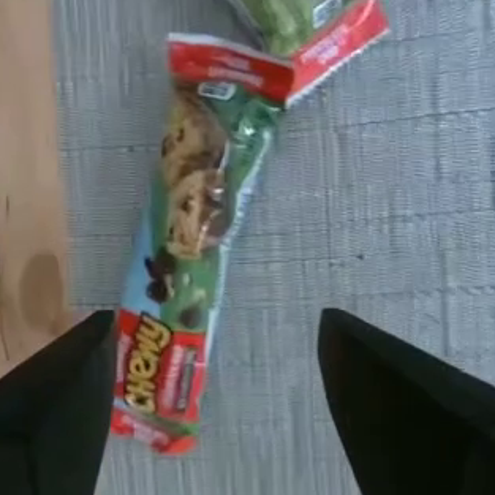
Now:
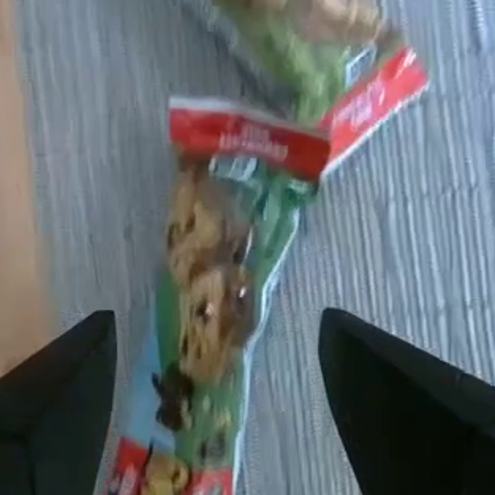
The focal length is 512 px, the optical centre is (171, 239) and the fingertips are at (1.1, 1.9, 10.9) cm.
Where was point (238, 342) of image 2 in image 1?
[214, 233]
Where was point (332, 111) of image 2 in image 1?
[302, 49]
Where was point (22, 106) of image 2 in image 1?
[49, 37]
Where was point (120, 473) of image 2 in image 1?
[119, 337]
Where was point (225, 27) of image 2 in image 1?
out of view
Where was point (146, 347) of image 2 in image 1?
[141, 236]
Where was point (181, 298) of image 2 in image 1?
[170, 195]
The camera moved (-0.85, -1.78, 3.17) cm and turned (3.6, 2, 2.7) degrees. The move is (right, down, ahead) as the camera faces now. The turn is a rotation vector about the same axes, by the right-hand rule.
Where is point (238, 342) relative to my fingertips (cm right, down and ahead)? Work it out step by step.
Match in image 1: (214, 233)
Lens distortion: small
With the camera's turn undone = (214, 233) rotated by (-3.6, -2, -2.7) degrees = (197, 264)
Parallax in y = 264 − 342 = -78 px
Pixels from centre = 264 − 239 = 25 px
Depth = (focal length × move down − pixels from centre × move ahead) ÷ parallax = (512 × (-1.78) − 25 × 3.17) ÷ (-78) = (-911.36 − 79.25) ÷ (-78) = -990.61 ÷ (-78) = 12.7 cm
Right of the camera = (x − centre x) × depth ÷ focal length = (238 − 171) × 12.7 ÷ 512 = 1.7 cm
Down from the camera = (y − centre y) × depth ÷ focal length = (342 − 239) × 12.7 ÷ 512 = 2.6 cm
Offset = (right, down, depth) − fingertips = (1.7, 2.6, 12.7) − (1.1, 1.9, 10.9) = (0.6, 0.7, 1.8) cm
Between the fingers? maybe
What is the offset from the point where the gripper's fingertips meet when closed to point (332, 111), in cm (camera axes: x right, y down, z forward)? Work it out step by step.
Match in image 1: (302, 49)
Lens distortion: small
With the camera's turn undone = (302, 49) rotated by (-3.6, -2, -2.7) degrees = (273, 81)
Parallax in x = 273 − 332 = -59 px
Pixels from centre = 273 − 171 = 102 px
Depth = (focal length × move right − pixels from centre × move ahead) ÷ parallax = (512 × (-0.85) − 102 × 3.17) ÷ (-59) = (-435.2 − 323.34) ÷ (-59) = -758.54 ÷ (-59) = 12.9 cm
Right of the camera = (x − centre x) × depth ÷ focal length = (332 − 171) × 12.9 ÷ 512 = 4.1 cm
Down from the camera = (y − centre y) × depth ÷ focal length = (111 − 239) × 12.9 ÷ 512 = -3.2 cm
Offset = (right, down, depth) − fingertips = (4.1, -3.2, 12.9) − (1.1, 1.9, 10.9) = (3.0, -5.1, 2.0) cm
Between the fingers? no
